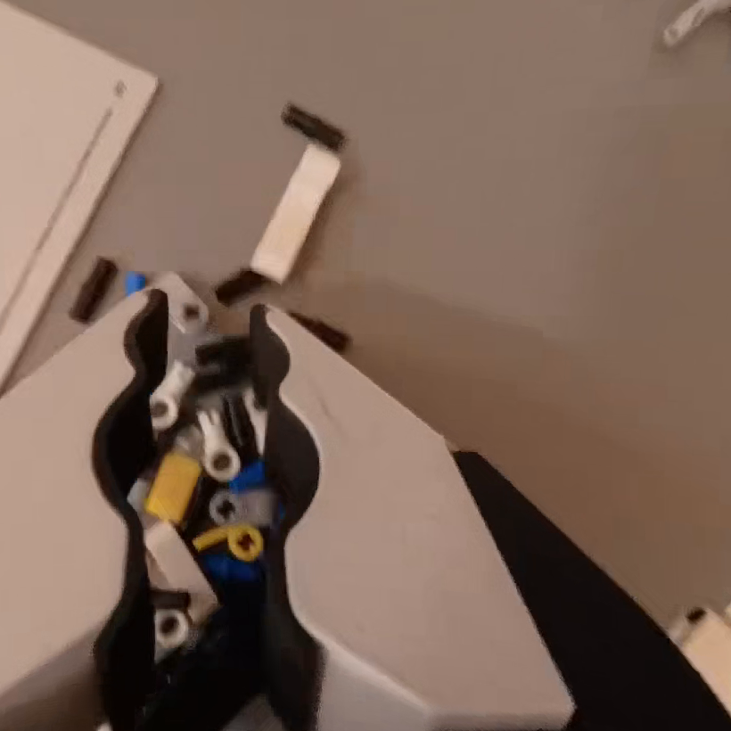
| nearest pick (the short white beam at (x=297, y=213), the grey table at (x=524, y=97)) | the short white beam |
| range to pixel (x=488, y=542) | 0.085 m |
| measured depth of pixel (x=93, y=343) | 0.110 m |
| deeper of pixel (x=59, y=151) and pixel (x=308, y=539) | pixel (x=59, y=151) |
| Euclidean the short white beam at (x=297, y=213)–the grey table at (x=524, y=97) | 0.073 m |
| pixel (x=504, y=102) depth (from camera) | 0.202 m |
